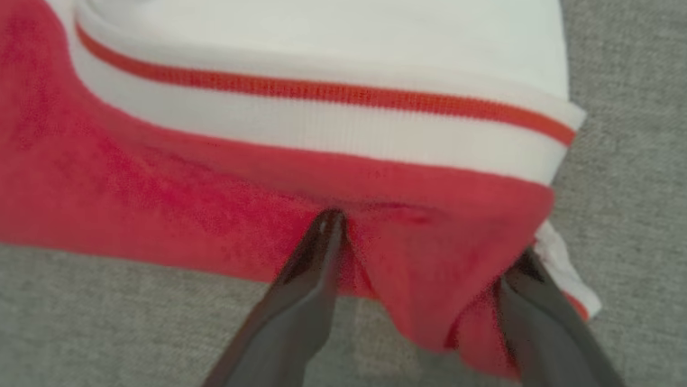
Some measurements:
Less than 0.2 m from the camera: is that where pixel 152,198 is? yes
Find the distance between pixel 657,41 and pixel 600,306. 0.063 m
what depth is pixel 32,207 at 0.114 m
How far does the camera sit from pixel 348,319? 0.102 m
